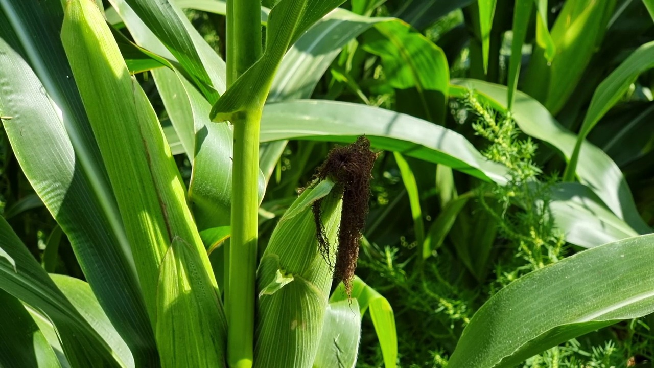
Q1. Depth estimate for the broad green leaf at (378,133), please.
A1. About 810 mm

